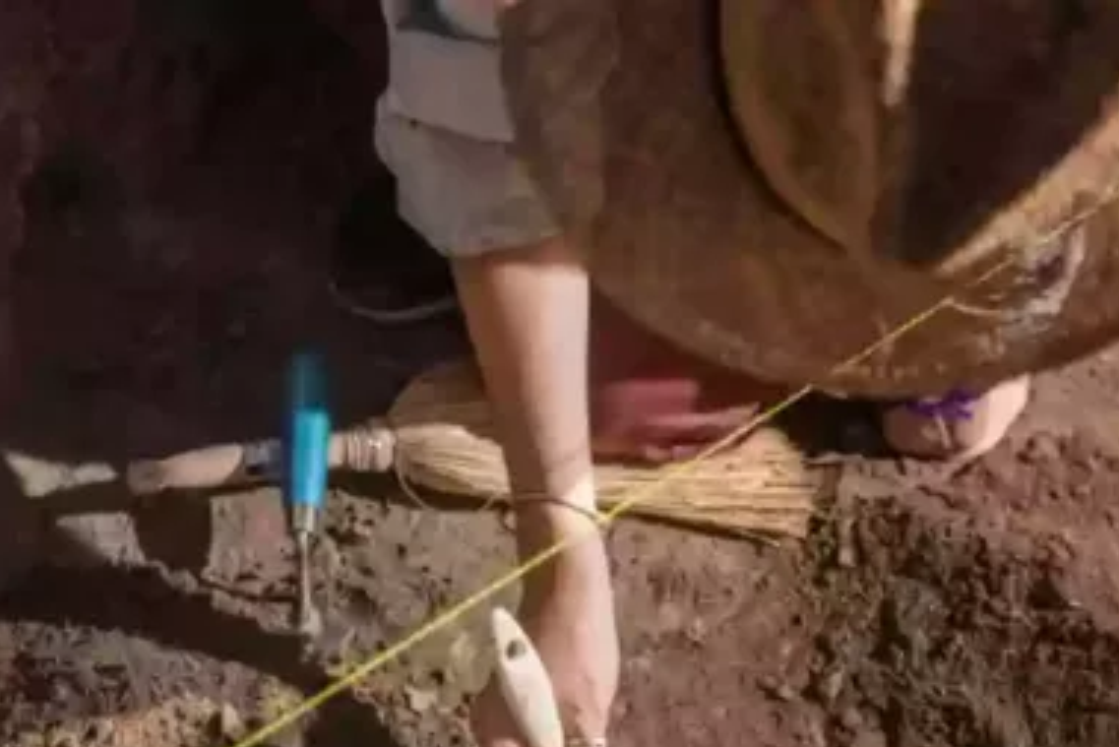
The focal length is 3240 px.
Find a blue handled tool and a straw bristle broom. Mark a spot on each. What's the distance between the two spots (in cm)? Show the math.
Blue handled tool: at (305, 473), depth ≈ 177.7 cm
Straw bristle broom: at (473, 465), depth ≈ 183.5 cm
Difference across the image ≈ 9.0 cm
Depth difference = 183.5 − 177.7 = 5.8 cm
Straight-line distance = √(difference across the image² + depth difference²) = √(9.0² + 5.8²) = 10.7 cm
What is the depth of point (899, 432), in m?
1.847
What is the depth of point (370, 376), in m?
1.898
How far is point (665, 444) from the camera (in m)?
1.834
